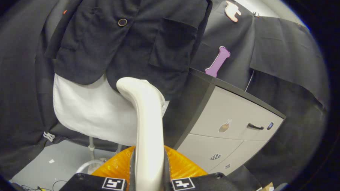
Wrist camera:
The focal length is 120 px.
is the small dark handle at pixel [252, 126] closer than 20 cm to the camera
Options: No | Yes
No
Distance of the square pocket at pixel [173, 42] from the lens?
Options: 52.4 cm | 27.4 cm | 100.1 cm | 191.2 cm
27.4 cm
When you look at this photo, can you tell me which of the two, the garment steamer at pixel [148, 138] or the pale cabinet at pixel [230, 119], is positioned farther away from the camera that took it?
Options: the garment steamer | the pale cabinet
the pale cabinet
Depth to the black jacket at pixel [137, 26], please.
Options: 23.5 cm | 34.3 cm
23.5 cm
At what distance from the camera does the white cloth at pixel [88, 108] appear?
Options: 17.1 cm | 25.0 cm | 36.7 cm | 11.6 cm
25.0 cm
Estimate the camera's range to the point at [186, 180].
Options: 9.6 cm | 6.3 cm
6.3 cm
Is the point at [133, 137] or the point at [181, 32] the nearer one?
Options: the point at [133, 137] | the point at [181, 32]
the point at [181, 32]
